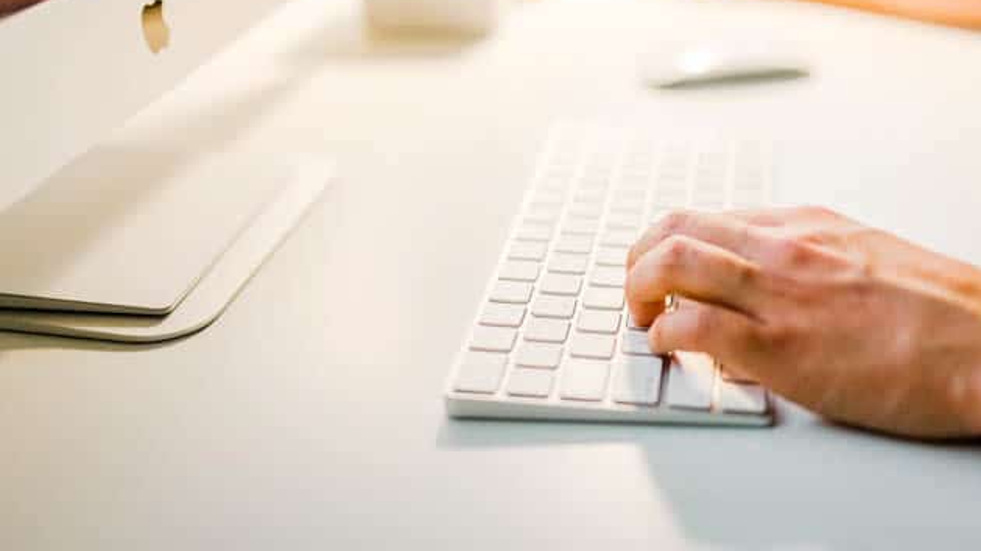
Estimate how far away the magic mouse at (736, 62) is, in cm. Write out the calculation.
Endpoints: (641, 78), (811, 65)
Physical size ~ 12.6 cm
Size in pixels = sqrt((811 - 641)**2 + (78 - 65)**2) = 170 px
Focal length ~ 1120 px
Distance = focal length * physical size / size in pixels = 1120 * 12.6 / 170 = 83.0 cm
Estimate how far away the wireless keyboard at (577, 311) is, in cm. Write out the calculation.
Endpoints: (445, 404), (771, 404)
Physical size ~ 15.1 cm
Size in pixels = 771 - 445 = 326 px
Distance = focal length * physical size / size in pixels = 1120 * 15.1 / 326 = 51.9 cm
